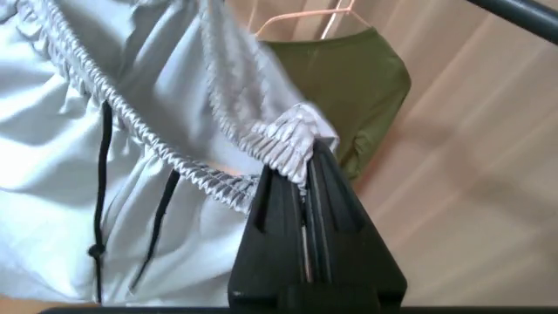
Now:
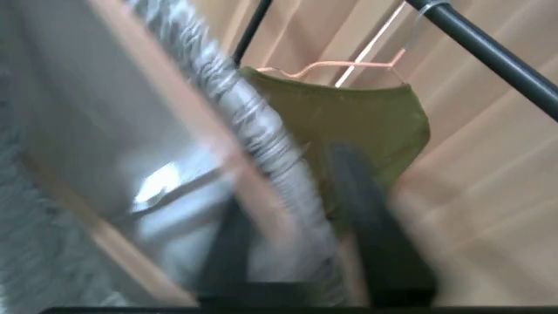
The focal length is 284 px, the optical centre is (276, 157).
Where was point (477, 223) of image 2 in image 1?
[477, 159]
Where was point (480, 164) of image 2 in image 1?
[469, 98]
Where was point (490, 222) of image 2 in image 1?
[490, 155]
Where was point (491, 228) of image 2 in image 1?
[492, 161]
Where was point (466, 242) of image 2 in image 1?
[471, 180]
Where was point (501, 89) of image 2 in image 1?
[475, 17]
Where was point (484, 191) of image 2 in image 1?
[478, 125]
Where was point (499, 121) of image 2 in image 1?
[478, 50]
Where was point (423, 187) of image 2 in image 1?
[418, 134]
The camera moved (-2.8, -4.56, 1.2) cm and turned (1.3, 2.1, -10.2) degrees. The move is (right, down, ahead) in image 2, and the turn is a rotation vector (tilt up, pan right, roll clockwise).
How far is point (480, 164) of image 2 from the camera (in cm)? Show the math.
Same point in image 1: (469, 98)
Lens distortion: small
With the camera's turn undone = (469, 98) rotated by (-1.3, -2.1, 10.2) degrees = (460, 139)
Parallax in y = 139 - 164 = -25 px
Pixels from centre = 139 - 157 = -18 px
Depth = (focal length · move down - pixels from centre · move ahead) / parallax = (284 · (-4.56) - (-18) · 1.2) / (-25) = (-1295.04 - (-21.6)) / (-25) = -1273.44 / (-25) = 50.9 cm
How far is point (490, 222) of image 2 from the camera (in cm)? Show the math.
Same point in image 1: (490, 155)
Lens distortion: small
With the camera's turn undone = (490, 155) rotated by (-1.3, -2.1, 10.2) degrees = (471, 197)
Parallax in y = 197 - 222 = -25 px
Pixels from centre = 197 - 157 = 40 px
Depth = (focal length · move down - pixels from centre · move ahead) / parallax = (284 · (-4.56) - 40 · 1.2) / (-25) = (-1295.04 - 48) / (-25) = -1343.04 / (-25) = 53.7 cm
